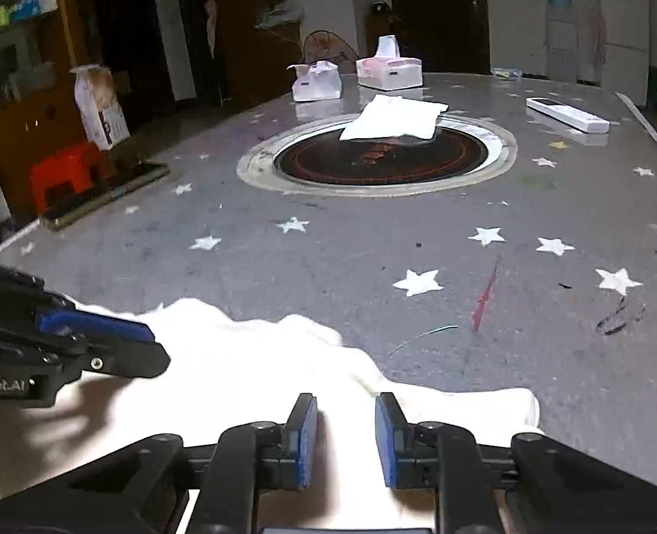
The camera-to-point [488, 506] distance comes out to 2.4 in.
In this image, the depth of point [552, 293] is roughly 9.1 in.
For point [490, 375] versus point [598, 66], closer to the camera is point [490, 375].
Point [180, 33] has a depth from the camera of 169.1 in.
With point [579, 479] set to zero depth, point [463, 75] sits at 33.2 in.
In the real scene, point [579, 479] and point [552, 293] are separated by 7.4 in, point to point.
